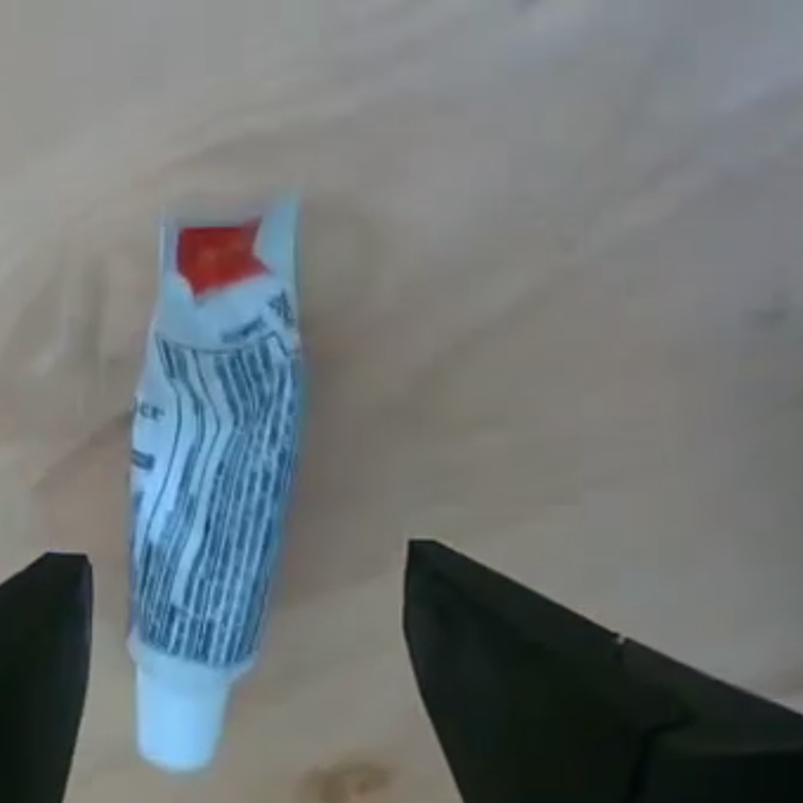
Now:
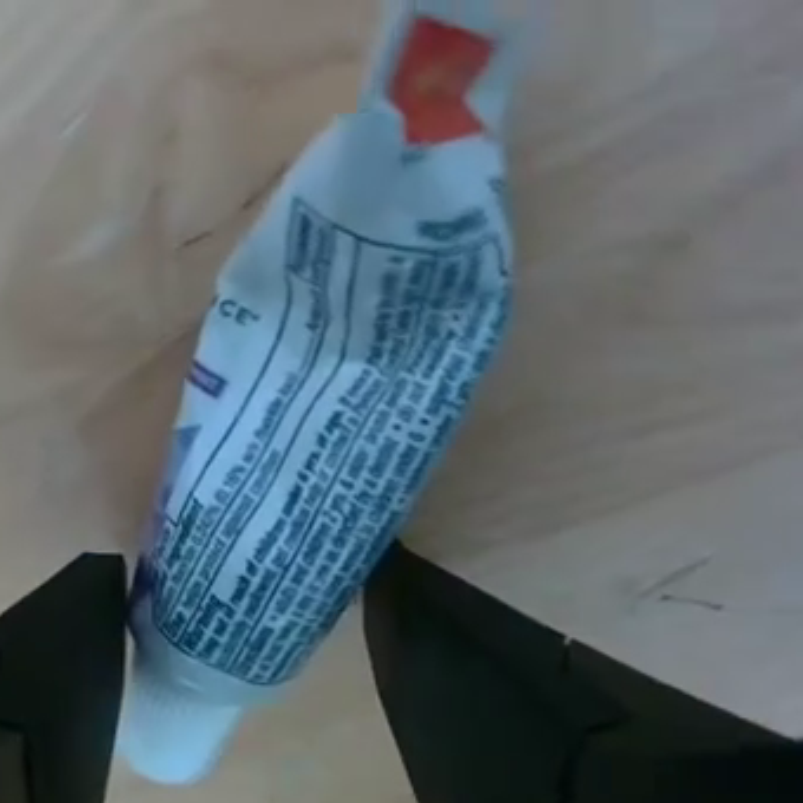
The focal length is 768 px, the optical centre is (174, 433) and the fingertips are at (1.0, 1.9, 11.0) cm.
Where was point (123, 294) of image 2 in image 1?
[65, 395]
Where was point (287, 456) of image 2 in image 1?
[199, 496]
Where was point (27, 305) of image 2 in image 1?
out of view
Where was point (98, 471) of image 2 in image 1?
[49, 517]
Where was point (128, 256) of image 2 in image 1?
[68, 370]
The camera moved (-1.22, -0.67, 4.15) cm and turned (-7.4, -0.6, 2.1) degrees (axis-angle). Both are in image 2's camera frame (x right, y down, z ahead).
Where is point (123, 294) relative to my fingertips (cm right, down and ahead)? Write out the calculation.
In image 1: (65, 395)
Lens distortion: small
Corrected for the turn = (65, 395) rotated by (7.4, 0.6, -2.1) degrees = (69, 298)
Shift in x = 69 - 123 = -54 px
Pixels from centre = 69 - 174 = -105 px
Depth = (focal length * move right - pixels from centre * move ahead) / shift = (768 * (-1.22) - (-105) * 4.15) / (-54) = (-936.96 - (-435.75)) / (-54) = -501.21 / (-54) = 9.3 cm
Right of the camera = (x - centre x) * depth / focal length = (123 - 174) * 9.3 / 768 = -0.6 cm
Down from the camera = (y - centre y) * depth / focal length = (294 - 433) * 9.3 / 768 = -1.7 cm
Offset = (right, down, depth) - fingertips = (-0.6, -1.7, 9.3) - (1.0, 1.9, 11.0) = (-1.6, -3.6, -1.7) cm
Between the fingers? no
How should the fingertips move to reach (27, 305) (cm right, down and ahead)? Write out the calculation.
In image 1: out of view, so can't triangulate
Depth by eye ≈ 9.6 cm
Right of the camera = (x - centre x) * depth / focal length = (27 - 174) * 9.6 / 768 = -1.8 cm
Down from the camera = (y - centre y) * depth / focal length = (305 - 433) * 9.6 / 768 = -1.6 cm
Offset = (right, down, depth) - fingertips = (-1.8, -1.6, 9.6) - (1.0, 1.9, 11.0) = (-2.8, -3.5, -1.4) cm
Between the fingers? no
